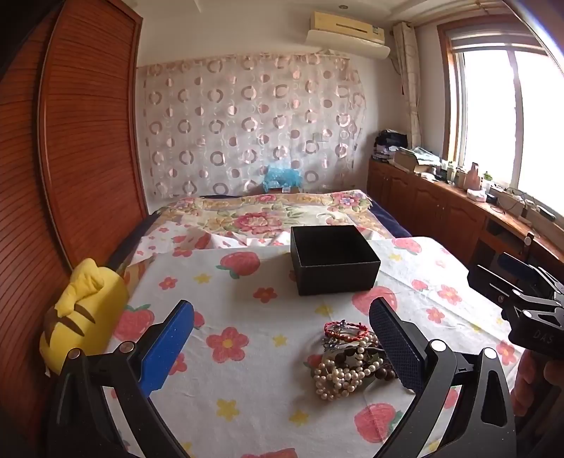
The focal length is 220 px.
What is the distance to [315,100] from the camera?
1784 millimetres

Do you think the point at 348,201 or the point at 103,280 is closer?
the point at 103,280

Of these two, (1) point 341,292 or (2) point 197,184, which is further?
(2) point 197,184

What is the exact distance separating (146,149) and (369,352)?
93.38 inches

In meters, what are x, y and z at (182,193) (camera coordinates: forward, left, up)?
(2.045, 1.022, 0.481)

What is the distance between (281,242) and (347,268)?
67.5cm

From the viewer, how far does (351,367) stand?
7.82 inches

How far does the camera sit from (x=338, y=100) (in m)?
1.789

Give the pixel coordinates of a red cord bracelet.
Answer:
(345,331)

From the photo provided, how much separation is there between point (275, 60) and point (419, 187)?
1.737 meters

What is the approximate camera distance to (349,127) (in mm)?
1925

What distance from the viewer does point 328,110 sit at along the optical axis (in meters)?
1.836

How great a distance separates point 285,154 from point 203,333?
80.84 inches

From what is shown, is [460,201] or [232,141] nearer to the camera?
[460,201]

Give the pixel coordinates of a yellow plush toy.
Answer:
(83, 314)

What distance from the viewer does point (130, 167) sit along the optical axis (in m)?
0.973

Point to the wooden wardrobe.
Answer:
(71,141)

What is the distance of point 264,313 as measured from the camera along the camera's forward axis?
29.4cm

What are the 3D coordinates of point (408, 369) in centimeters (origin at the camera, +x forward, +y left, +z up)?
(6.1, -4.8, -5.0)

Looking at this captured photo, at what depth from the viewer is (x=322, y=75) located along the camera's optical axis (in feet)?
5.423
